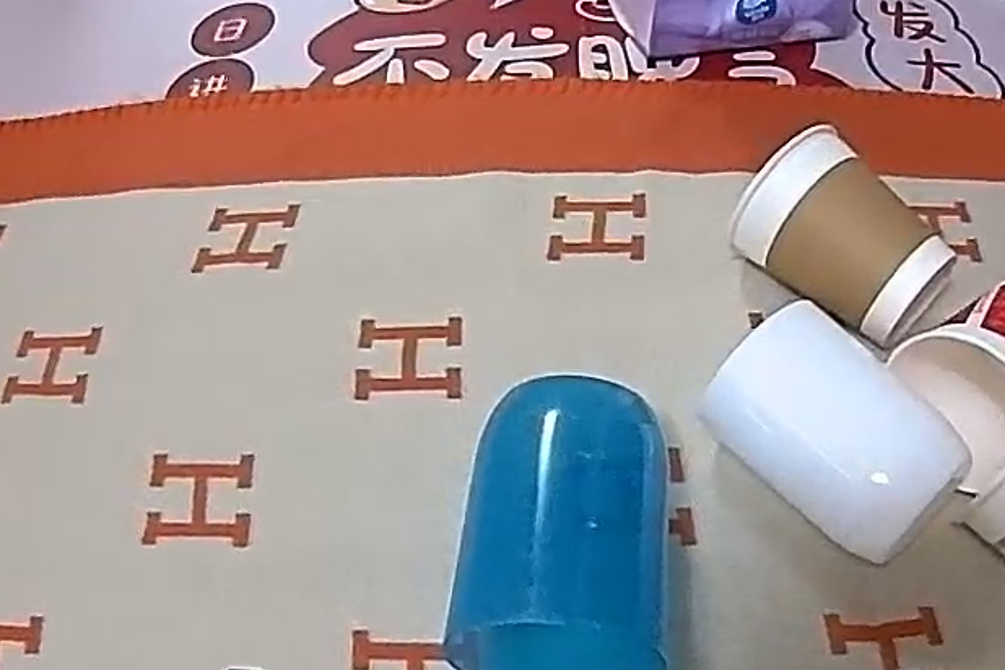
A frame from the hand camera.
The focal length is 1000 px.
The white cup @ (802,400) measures 2.5 inches across.
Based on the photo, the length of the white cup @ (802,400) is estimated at 3.8 inches.
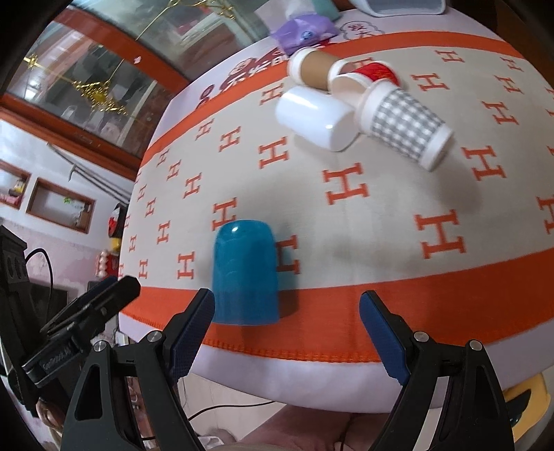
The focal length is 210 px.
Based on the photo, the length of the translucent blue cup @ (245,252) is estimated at 4.2 inches.
